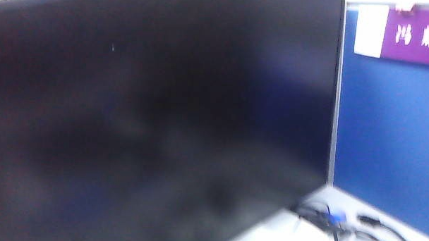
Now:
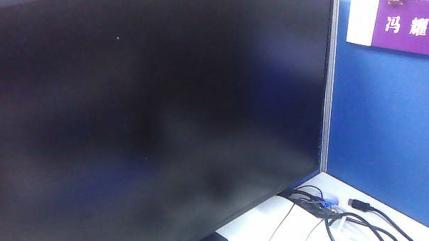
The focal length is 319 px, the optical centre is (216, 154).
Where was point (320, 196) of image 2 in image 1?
[327, 212]
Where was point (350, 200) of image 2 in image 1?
[359, 217]
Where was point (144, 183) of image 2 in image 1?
[144, 198]
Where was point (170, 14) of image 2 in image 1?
[173, 22]
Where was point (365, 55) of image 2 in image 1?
[375, 67]
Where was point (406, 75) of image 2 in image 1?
[418, 87]
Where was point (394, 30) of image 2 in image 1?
[405, 41]
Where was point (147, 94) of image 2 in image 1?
[148, 106]
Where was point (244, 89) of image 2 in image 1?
[249, 101]
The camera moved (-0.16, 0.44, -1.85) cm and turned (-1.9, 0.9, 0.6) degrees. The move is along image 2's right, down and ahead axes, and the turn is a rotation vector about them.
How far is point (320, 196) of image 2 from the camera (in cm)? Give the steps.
In image 1: (327, 212)
Lens distortion: small
Without the rotation = (327, 212) rotated by (1.9, -0.9, -0.6) degrees = (321, 200)
Parallax in y = 200 - 196 = 4 px, too small to triangulate
Depth ≈ 81.2 cm
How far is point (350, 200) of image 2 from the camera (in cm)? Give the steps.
In image 1: (359, 217)
Lens distortion: small
Without the rotation = (359, 217) rotated by (1.9, -0.9, -0.6) degrees = (353, 204)
Parallax in y = 204 - 200 = 4 px, too small to triangulate
Depth ≈ 78.2 cm
